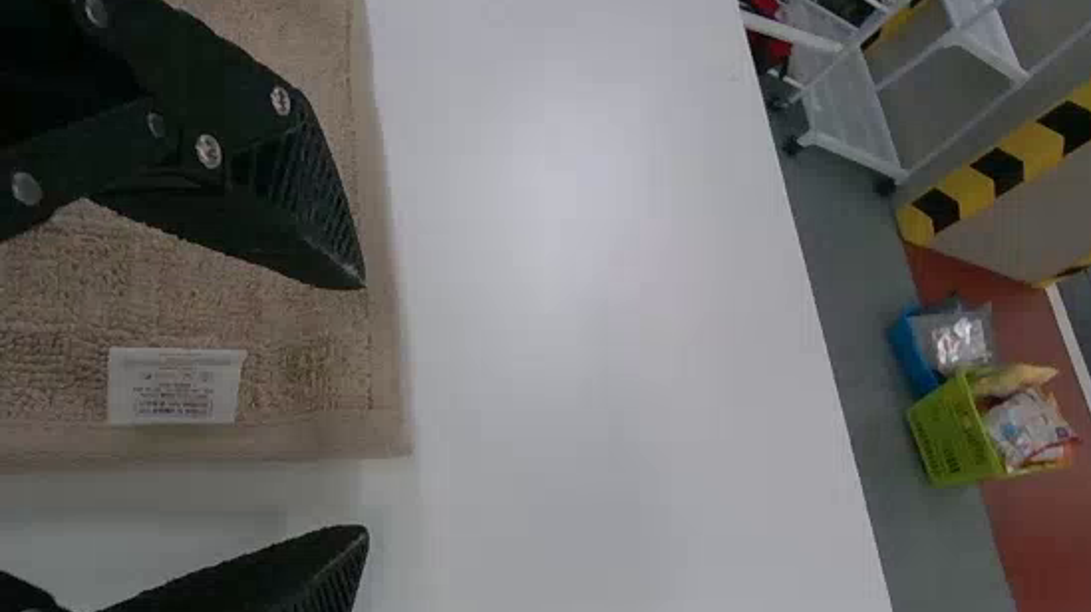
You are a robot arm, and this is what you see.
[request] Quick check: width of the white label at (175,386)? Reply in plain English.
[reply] The span of the white label at (175,386) from edge to edge is 1.9 cm.
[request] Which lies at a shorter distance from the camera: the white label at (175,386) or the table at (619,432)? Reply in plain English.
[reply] In the depth comparison of the white label at (175,386) and the table at (619,432), the closer one is the white label.
